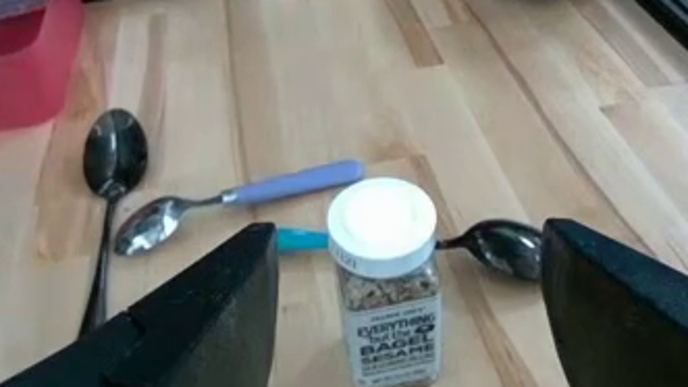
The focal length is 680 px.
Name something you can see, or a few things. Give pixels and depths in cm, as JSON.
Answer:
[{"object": "white-lidded spice jar", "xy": [385, 284], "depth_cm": 27.8}]

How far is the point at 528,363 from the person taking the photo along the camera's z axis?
1.133 ft

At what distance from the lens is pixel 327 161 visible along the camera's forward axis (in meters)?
0.46

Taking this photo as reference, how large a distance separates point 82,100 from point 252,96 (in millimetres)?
137

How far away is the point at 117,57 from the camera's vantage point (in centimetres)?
57.9

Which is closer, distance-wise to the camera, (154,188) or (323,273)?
(323,273)

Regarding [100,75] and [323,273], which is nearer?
[323,273]

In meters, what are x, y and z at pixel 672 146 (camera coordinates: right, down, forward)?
(0.218, -0.031, 0.442)

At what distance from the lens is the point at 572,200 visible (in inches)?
16.46

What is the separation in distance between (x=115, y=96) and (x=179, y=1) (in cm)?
15.0

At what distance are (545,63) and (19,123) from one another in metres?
0.41

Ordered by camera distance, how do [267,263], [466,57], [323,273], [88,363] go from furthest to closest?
[466,57], [323,273], [267,263], [88,363]

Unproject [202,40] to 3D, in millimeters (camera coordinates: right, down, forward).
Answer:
(-123, -133, 584)

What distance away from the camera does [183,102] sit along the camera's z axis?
525 millimetres

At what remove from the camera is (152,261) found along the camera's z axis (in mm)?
415

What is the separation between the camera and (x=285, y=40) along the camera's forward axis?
57.2 cm

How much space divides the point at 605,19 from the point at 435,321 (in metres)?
0.37

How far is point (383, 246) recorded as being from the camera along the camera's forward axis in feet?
0.88
